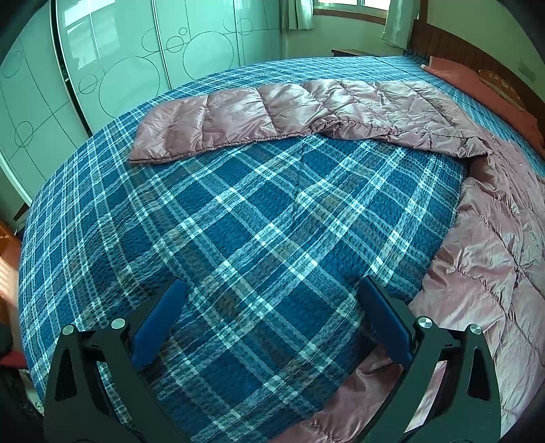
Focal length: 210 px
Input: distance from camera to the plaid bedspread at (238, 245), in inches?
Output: 5.1 in
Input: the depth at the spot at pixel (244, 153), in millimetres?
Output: 181 mm
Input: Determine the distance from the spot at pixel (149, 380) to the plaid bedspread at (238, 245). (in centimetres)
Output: 10.2 cm
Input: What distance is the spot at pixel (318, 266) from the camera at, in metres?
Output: 0.120 m
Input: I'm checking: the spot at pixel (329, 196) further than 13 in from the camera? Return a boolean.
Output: False
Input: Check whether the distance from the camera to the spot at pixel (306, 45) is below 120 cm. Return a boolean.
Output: False
